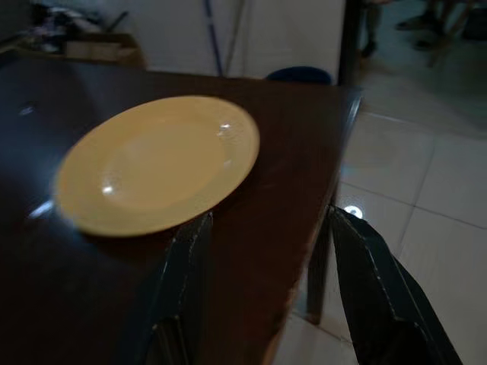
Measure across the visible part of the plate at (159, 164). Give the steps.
True size: about 21.9 cm
Edge pixels: (55, 204), (256, 127)
Size in pixels = sqrt((256 - 55)^2 + (204 - 127)^2) = 215 px
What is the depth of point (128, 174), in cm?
34.4
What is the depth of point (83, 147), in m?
0.362
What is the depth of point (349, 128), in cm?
34.6
